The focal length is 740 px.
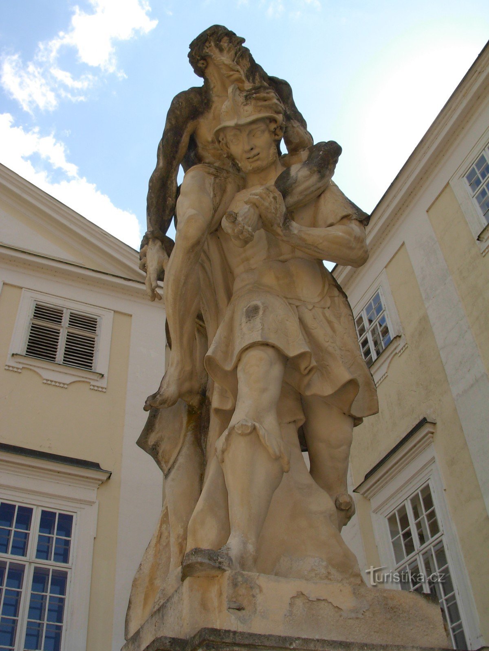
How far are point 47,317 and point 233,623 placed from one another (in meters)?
9.51

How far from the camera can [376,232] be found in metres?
12.5

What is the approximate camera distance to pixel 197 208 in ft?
12.2

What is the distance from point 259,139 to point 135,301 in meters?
8.55

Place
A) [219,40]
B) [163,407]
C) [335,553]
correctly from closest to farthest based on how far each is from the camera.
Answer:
[335,553] < [163,407] < [219,40]

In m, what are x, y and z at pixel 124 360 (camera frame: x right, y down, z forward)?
(-1.81, 0.53, 11.25)

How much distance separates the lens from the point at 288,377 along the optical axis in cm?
341

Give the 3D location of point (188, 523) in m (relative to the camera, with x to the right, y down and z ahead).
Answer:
(-0.24, 0.85, 3.17)

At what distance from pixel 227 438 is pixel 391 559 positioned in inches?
281

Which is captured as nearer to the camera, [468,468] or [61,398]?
[468,468]

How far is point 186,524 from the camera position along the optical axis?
3.25 meters

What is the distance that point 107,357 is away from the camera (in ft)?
36.5

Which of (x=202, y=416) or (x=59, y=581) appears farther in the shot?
(x=59, y=581)

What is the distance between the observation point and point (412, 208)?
11.9 m

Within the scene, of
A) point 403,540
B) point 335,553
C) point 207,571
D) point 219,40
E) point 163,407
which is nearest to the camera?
point 207,571

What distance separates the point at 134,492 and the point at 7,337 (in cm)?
297

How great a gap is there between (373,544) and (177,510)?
7110mm

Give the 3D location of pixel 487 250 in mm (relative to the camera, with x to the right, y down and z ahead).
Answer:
(3090, -958, 9453)

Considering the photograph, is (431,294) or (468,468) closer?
(468,468)

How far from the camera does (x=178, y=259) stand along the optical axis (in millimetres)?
3568

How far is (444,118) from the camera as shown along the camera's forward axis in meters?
11.1

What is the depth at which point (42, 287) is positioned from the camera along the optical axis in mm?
11641

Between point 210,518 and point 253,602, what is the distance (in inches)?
23.3
